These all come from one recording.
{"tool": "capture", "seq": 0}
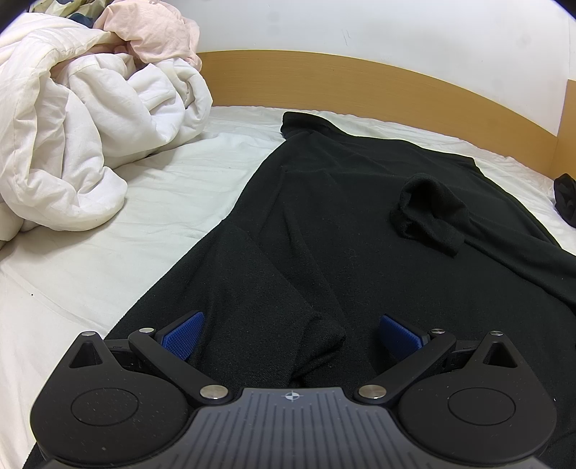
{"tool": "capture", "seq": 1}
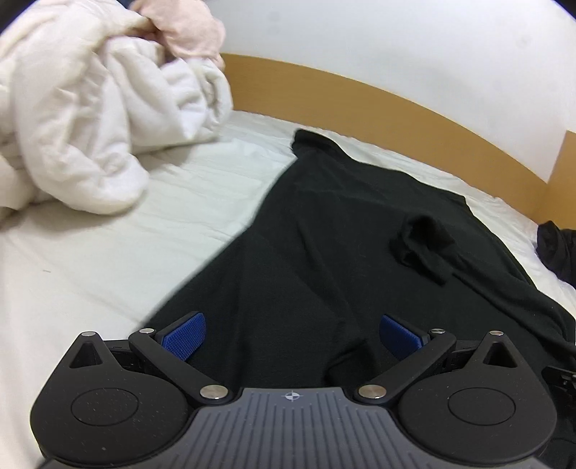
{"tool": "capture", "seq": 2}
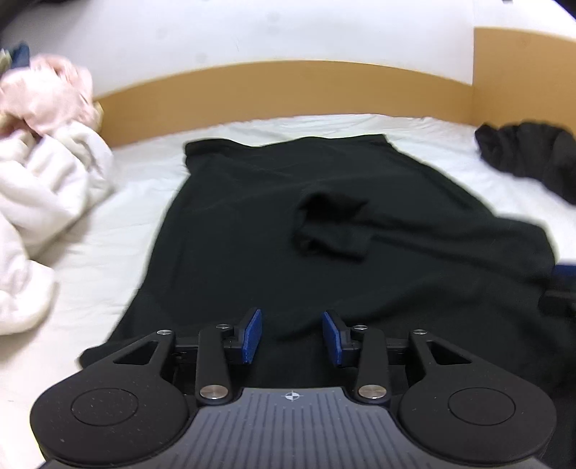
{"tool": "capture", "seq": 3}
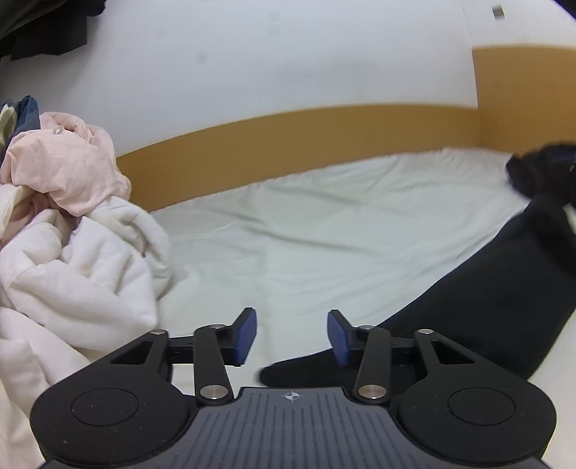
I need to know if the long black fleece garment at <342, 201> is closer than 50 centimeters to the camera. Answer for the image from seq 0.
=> Yes.
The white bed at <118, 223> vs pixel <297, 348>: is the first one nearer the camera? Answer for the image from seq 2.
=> No.
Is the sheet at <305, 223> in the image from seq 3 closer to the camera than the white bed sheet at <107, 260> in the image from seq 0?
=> No.
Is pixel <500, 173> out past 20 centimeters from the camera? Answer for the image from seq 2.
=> Yes.
